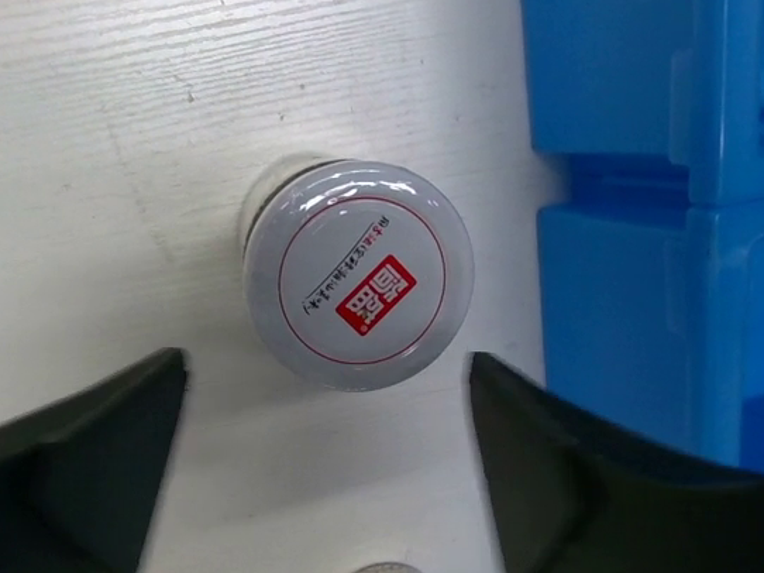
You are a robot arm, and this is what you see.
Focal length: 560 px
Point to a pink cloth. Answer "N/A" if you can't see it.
N/A
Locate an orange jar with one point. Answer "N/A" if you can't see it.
N/A
